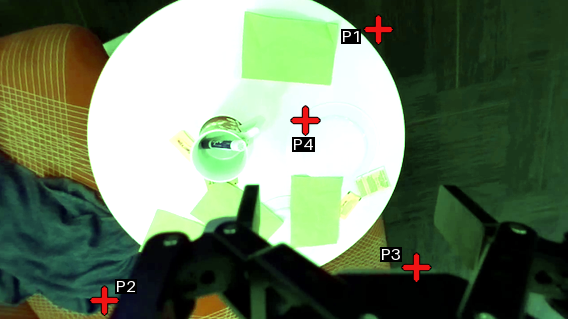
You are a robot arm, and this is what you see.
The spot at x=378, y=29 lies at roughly 138.0 centimeters from the camera.
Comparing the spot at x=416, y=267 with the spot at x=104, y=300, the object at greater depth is the spot at x=416, y=267.
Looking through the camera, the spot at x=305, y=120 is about 63.6 centimeters away.
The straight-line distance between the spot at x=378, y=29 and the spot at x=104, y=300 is 145.8 centimeters.
